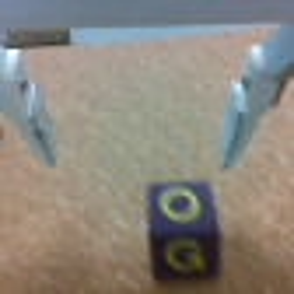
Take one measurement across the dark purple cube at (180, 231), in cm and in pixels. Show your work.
Real span: about 3.1 cm
Opposite edges: (152, 231), (218, 231)
Span in the image = 218 - 152 = 66 px
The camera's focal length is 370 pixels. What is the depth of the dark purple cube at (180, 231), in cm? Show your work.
Distance = focal length * real span / span in the image = 370 * 3.1 / 66 = 17.4 cm
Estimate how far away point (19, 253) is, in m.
0.21
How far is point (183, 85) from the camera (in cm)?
36.9
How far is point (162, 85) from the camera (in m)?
0.37
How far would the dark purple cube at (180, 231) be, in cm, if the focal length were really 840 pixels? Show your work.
Distance = focal length * real span / span in the image = 840 * 3.1 / 66 = 39.5 cm
